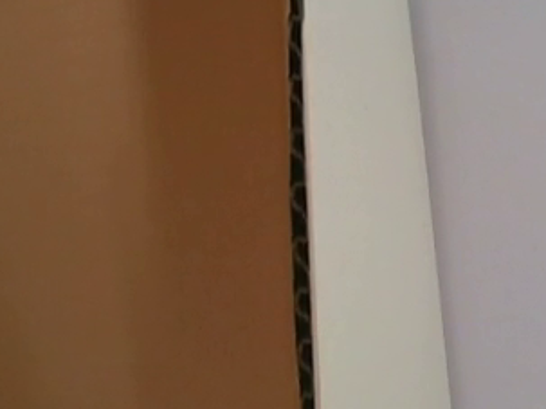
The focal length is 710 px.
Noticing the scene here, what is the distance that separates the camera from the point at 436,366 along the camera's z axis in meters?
0.524

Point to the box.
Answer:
(65,215)

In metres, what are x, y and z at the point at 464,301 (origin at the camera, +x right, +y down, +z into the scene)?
(0.149, 0.076, 0.537)

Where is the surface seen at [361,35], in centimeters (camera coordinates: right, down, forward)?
(5.1, -9.6, 40.6)

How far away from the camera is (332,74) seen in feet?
1.197

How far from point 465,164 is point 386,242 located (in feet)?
0.393

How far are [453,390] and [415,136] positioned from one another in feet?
0.705

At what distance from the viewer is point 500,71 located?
1.598 ft

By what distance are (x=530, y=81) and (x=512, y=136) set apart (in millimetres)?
39

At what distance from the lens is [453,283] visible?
1.763 feet

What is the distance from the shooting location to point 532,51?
47.3 centimetres

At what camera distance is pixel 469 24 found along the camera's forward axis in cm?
49.0

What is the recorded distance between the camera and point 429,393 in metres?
0.501

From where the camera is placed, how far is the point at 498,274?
519 mm
